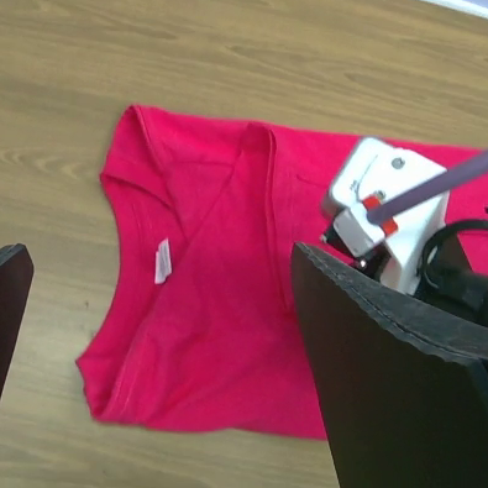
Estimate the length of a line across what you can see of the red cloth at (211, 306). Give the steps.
Real size ≈ 24.7 cm
Edges: (197, 431), (232, 121)
Apparent size = √((232 - 197)² + (431 - 121)²) = 312 px
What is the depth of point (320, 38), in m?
0.499
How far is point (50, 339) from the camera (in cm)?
34.4
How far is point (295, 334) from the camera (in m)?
0.360
